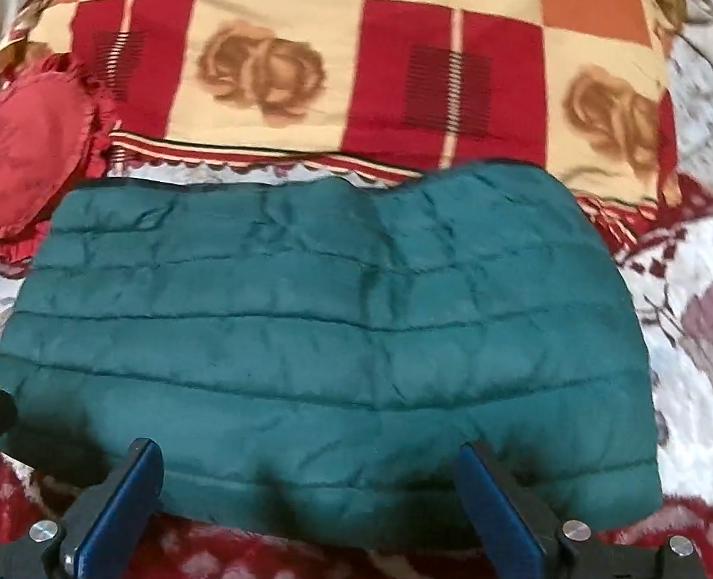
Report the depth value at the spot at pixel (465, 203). Depth: 27.2 cm.
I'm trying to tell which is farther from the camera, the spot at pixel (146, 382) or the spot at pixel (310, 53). The spot at pixel (310, 53) is the farther one.
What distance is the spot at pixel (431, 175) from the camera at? About 30.0 cm from the camera.
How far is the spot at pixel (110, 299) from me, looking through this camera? Approximately 22.9 cm.
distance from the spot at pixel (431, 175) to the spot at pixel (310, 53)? About 34.4 cm apart.
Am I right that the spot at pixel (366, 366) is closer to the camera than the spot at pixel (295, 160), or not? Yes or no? Yes
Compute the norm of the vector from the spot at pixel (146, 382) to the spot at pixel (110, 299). Somewhere around 7.4 cm.
